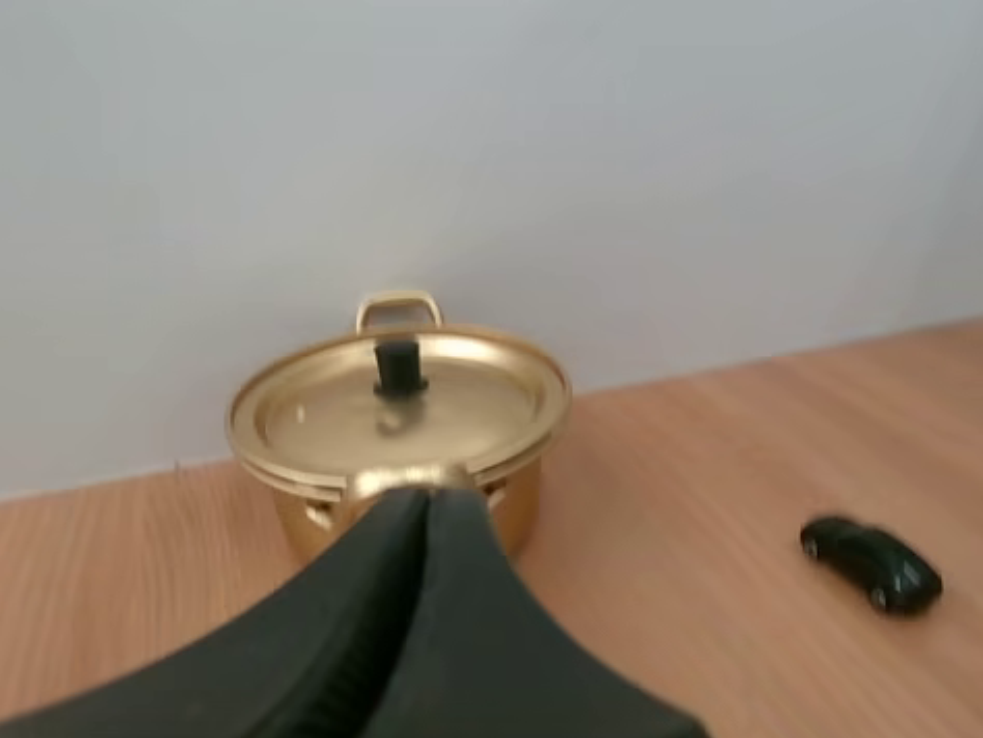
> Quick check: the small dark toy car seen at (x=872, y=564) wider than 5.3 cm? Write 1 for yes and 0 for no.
0
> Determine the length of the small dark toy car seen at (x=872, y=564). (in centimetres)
Maybe 6.2 cm.
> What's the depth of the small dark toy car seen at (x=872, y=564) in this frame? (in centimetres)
Around 35.5 cm.
